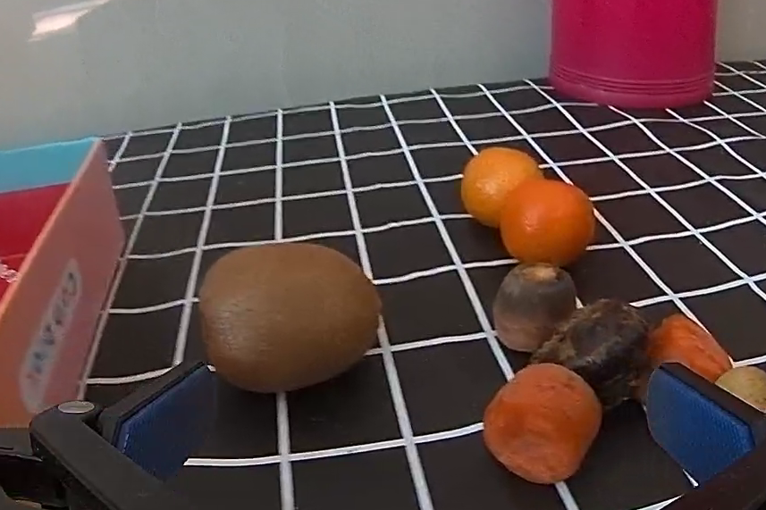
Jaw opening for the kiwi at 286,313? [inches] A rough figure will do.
2

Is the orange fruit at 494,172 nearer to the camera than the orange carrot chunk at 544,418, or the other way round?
orange carrot chunk

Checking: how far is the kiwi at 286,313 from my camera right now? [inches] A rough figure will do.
8

